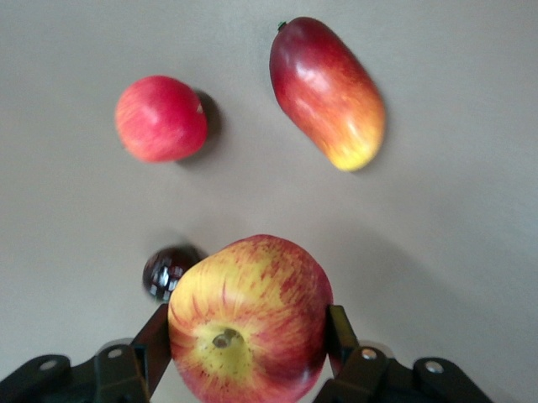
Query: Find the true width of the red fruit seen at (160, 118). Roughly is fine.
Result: Best guess: 0.08 metres.
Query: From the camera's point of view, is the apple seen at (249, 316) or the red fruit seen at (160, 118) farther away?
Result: I think the red fruit.
